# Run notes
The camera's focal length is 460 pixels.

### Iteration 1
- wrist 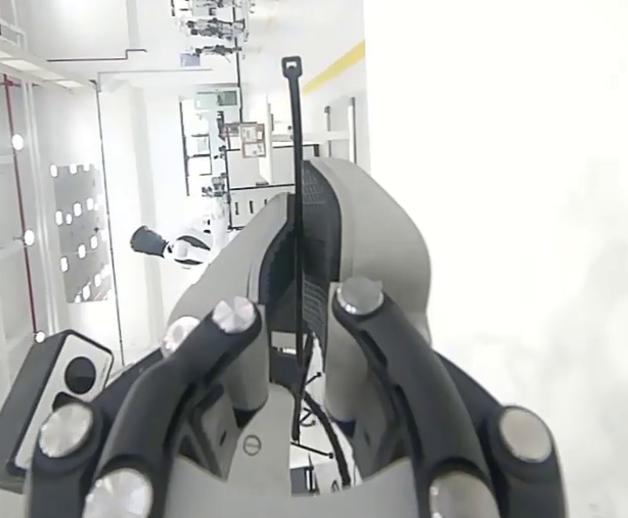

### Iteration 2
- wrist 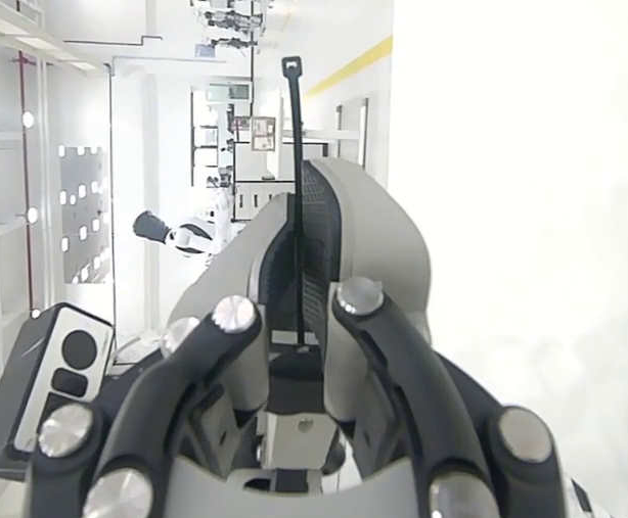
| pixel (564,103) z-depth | 314 millimeters. |
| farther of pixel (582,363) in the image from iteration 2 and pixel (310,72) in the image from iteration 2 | Pixel (310,72) in the image from iteration 2. |
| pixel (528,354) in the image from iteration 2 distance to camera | 378 millimeters. |
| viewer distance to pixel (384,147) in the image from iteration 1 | 616 millimeters. |
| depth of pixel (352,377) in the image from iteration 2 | 96 millimeters. |
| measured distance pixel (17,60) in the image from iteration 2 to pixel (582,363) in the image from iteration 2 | 7776 millimeters. |
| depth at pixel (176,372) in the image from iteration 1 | 79 millimeters. |
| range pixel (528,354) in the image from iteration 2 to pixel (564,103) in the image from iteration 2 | 193 millimeters. |
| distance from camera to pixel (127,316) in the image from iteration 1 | 7245 millimeters. |
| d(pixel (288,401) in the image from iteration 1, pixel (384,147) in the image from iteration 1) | 453 millimeters. |
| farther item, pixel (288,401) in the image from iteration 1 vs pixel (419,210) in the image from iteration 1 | Pixel (419,210) in the image from iteration 1. |
